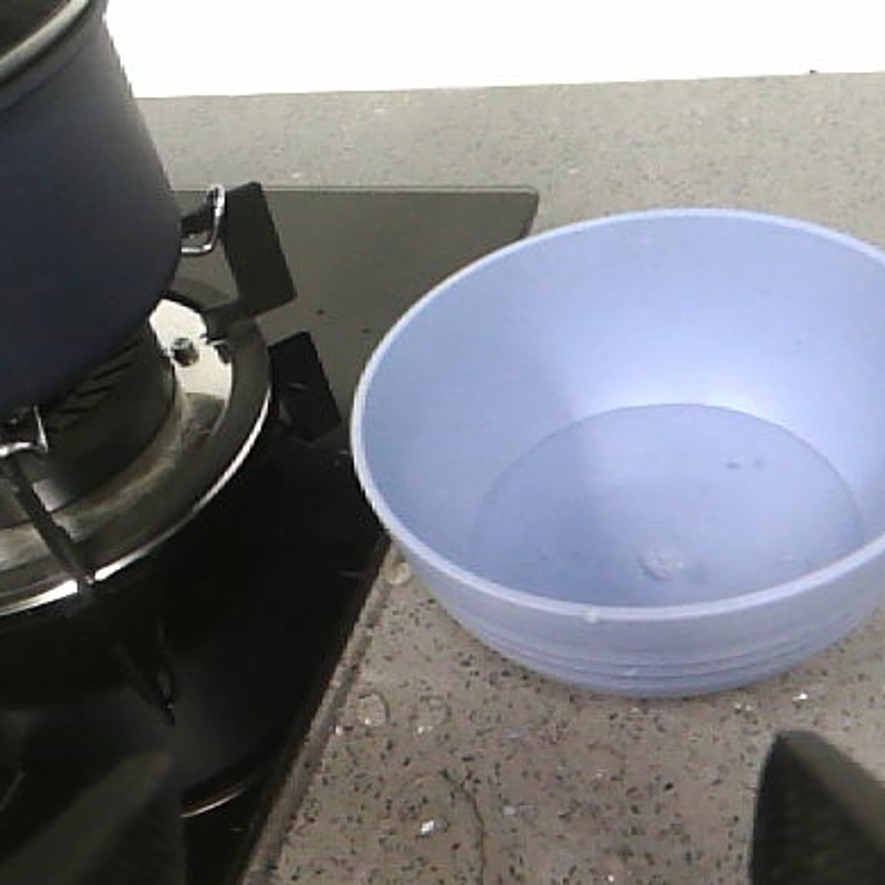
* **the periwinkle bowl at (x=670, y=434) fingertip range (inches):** 9.2
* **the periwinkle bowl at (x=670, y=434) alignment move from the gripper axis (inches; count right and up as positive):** [2.4, -0.9]
